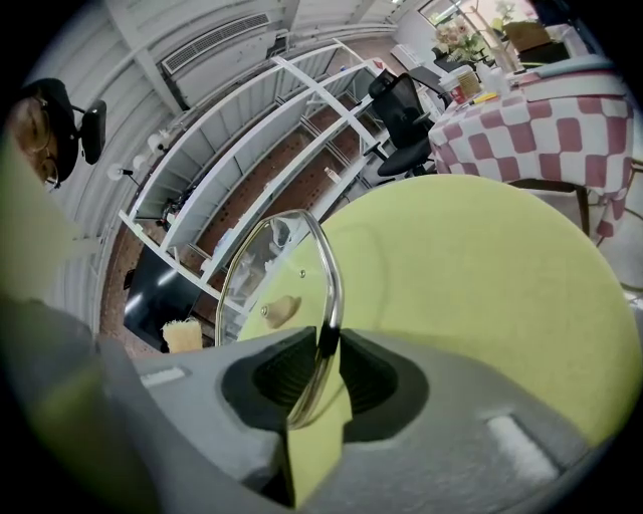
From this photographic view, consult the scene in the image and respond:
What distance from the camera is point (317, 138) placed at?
1.141 meters

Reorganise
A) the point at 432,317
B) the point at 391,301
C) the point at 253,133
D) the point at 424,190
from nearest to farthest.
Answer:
the point at 432,317 → the point at 391,301 → the point at 424,190 → the point at 253,133

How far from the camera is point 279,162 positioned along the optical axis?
1.642m

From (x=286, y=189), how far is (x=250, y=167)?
492 millimetres

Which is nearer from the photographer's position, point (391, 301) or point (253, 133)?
point (391, 301)

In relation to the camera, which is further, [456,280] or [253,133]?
[253,133]

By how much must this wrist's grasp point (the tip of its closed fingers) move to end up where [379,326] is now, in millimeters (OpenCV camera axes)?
(51, 10, 8)

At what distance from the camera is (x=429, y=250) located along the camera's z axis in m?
0.120

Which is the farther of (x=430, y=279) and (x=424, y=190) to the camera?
(x=424, y=190)

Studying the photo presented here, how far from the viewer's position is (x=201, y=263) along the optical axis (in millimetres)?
1452

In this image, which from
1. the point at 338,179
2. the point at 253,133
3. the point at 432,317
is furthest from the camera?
the point at 338,179

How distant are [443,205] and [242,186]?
6.235ft

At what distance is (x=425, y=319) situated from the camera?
0.090 meters

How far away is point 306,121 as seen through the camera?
1577 mm

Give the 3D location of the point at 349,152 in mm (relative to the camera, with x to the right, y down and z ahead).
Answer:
(330, -1391, 1902)

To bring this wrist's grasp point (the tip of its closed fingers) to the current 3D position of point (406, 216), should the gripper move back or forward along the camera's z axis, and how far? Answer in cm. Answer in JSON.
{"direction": "forward", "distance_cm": 6.2}

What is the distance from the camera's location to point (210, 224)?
4.797 ft

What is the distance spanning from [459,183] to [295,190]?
185.7 cm

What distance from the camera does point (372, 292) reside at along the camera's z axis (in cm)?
14.4

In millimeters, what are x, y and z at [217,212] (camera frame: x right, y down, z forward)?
(-1218, -435, 1472)

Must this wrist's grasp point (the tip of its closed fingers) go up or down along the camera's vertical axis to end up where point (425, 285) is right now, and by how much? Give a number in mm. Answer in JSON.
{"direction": "up", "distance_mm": 26}

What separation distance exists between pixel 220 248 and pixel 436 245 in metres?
1.268

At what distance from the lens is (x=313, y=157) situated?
5.790 feet

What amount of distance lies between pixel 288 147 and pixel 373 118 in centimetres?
149.5

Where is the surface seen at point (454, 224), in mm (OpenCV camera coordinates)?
(116, -24, 111)

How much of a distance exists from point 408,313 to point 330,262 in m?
0.073

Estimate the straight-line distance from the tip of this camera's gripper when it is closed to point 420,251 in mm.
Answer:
110
